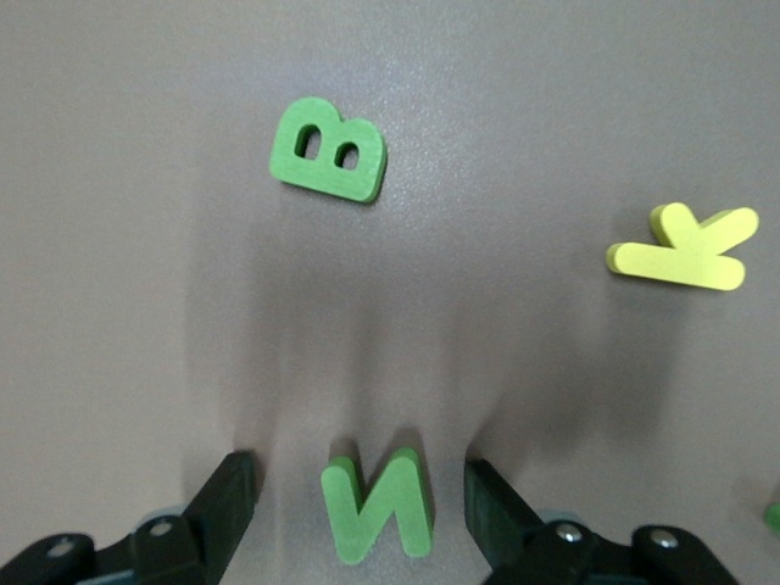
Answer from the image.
Question: What's the end-effector-frame vertical offset between the gripper's line and the green letter at pixel (358,523), in cm?
Answer: down: 0.6

Question: Camera-to-green letter at pixel (358,523) range, in cm? Number only.
Answer: 14.0

